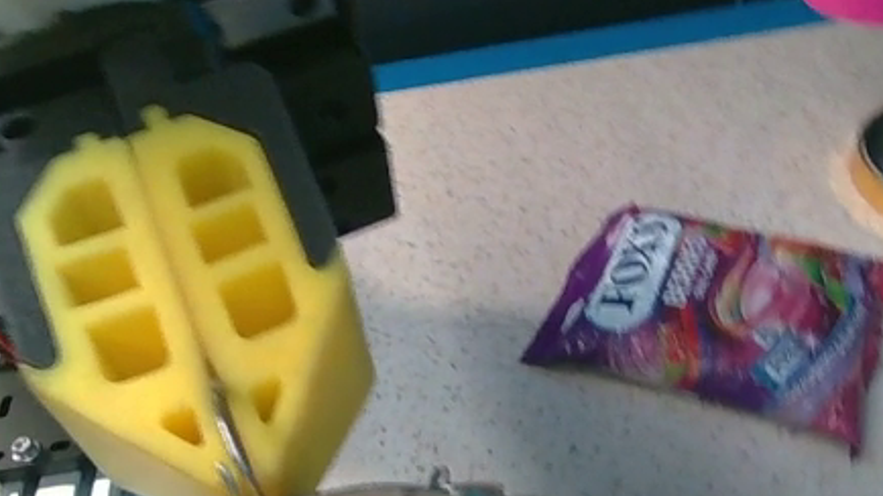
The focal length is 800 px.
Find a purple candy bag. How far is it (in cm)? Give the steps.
Pixel: (743, 318)
Edge pixels: (569, 274), (875, 359)
Apparent size = sqrt((875 - 569)^2 + (359 - 274)^2) = 318 px
Actual size ≈ 16.1 cm
Depth = focal length * actual size / apparent size = 800 * 16.1 / 318 = 40.5 cm
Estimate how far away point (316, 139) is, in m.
0.174
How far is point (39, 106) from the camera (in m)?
0.137
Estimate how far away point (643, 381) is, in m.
0.402
